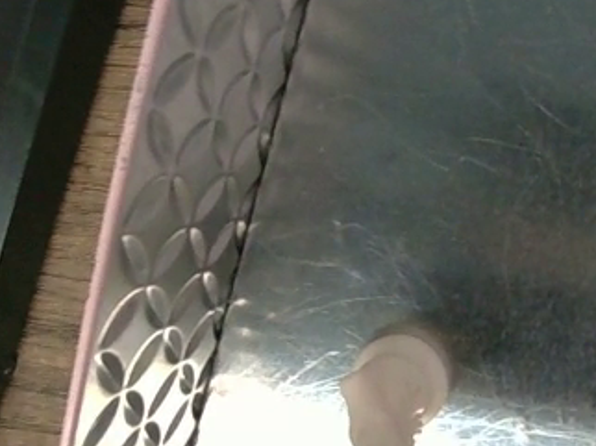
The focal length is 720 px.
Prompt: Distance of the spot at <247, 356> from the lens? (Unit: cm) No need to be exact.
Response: 14 cm

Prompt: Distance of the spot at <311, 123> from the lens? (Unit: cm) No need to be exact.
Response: 13 cm

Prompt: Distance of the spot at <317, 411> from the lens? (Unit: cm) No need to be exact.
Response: 14 cm

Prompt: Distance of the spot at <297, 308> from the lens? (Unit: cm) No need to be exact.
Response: 14 cm

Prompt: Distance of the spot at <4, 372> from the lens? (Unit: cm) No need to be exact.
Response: 16 cm

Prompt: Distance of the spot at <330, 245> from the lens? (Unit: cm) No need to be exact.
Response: 14 cm

